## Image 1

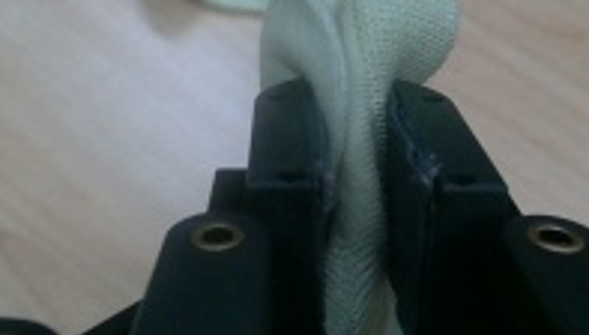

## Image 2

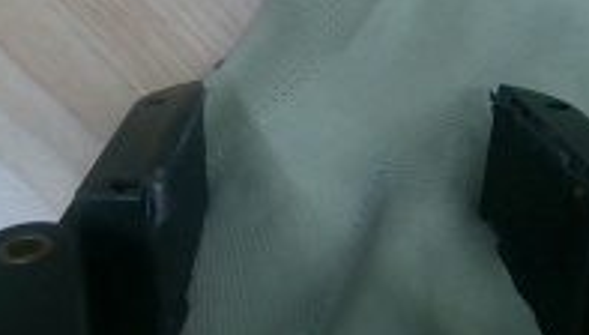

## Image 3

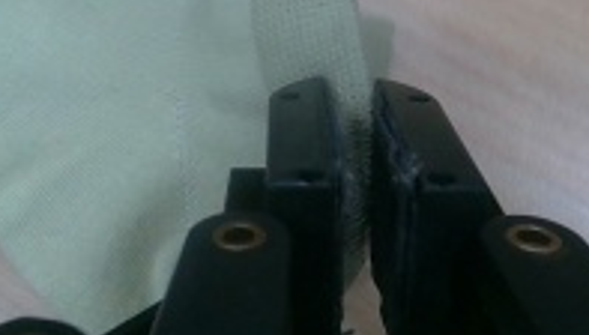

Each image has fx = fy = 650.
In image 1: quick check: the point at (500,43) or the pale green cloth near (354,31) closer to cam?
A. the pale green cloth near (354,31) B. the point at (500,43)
A.
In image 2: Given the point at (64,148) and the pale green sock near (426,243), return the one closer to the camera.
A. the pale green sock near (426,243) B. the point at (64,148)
A.
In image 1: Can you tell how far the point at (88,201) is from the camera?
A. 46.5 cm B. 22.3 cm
B.
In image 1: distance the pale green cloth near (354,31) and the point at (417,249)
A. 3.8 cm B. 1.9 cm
A.
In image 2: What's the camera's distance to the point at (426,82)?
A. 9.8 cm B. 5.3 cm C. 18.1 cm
A.
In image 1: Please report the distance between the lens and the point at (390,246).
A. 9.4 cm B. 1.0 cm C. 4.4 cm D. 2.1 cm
A.
